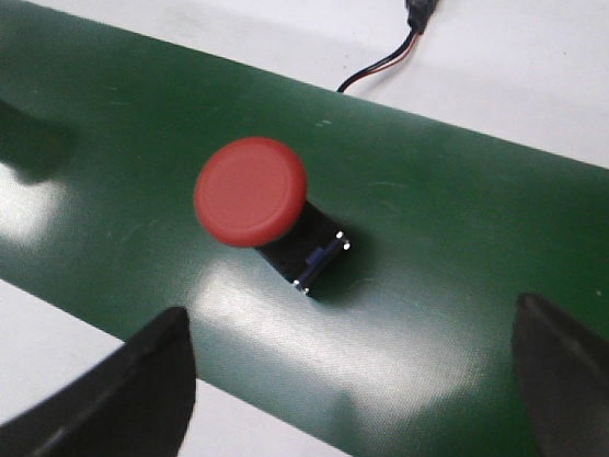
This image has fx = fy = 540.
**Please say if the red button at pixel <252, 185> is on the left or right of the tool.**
left

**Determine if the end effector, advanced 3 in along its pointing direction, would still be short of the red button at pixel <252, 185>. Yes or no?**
no

